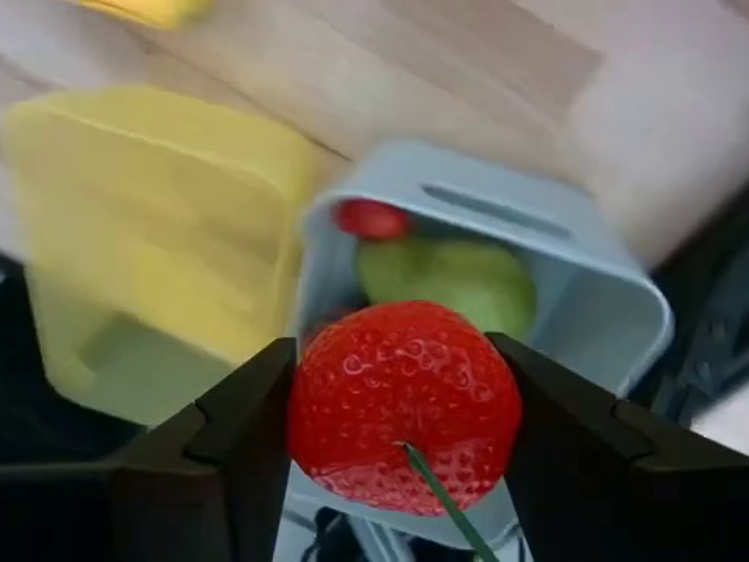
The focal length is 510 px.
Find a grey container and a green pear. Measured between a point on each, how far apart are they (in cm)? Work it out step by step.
Grey container: at (604, 297), depth: about 22.7 cm
Green pear: at (456, 281), depth: about 22.0 cm
Difference across the image: about 6.8 cm
Depth difference = 22.7 - 22.0 = 0.7 cm
Straight-line distance = sqrt(difference across the image^2 + depth difference^2) = sqrt(6.8^2 + 0.7^2) = 6.8 cm
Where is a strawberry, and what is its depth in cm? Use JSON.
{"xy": [403, 408], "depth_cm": 8.0}
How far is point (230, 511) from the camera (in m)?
0.06
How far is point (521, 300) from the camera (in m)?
0.23
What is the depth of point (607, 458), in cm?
6.2
